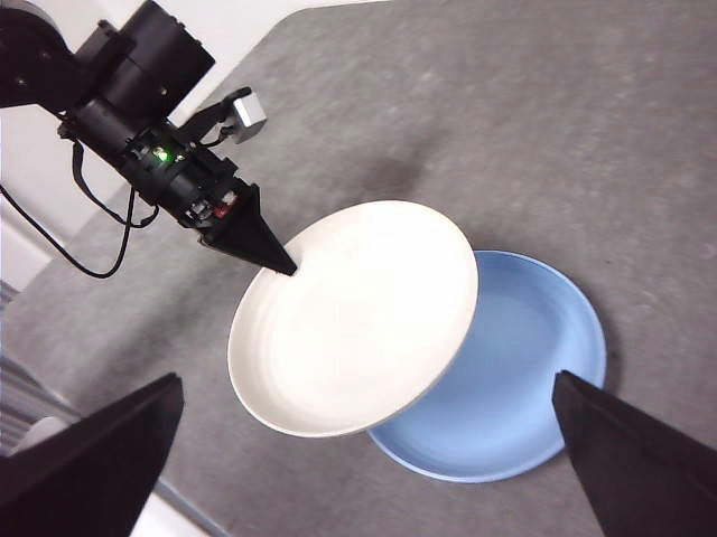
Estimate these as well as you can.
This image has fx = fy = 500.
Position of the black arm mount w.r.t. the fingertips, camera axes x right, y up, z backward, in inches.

[-7.0, 6.0, -9.0]

